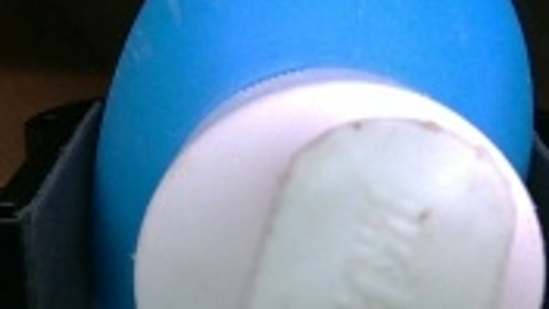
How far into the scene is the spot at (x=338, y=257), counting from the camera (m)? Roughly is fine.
0.06 m
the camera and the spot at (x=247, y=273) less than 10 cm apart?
yes
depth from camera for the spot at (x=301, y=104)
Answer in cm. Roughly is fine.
6 cm
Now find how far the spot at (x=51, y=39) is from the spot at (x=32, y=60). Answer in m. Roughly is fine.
0.03 m
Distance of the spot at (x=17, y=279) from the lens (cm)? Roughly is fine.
7 cm
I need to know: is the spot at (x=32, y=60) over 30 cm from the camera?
no
